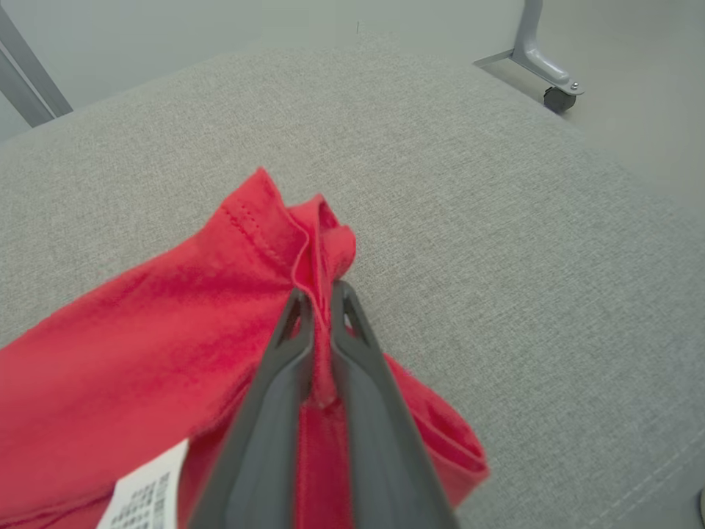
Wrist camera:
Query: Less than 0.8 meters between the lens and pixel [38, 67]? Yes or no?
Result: yes
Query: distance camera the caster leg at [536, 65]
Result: Around 87.7 centimeters.
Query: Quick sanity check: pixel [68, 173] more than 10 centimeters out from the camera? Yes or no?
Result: yes
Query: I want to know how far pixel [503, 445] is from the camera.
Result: Pixel [503, 445] sits about 16.3 centimeters away.
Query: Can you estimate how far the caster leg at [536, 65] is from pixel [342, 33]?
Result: Somewhere around 70.7 centimeters.
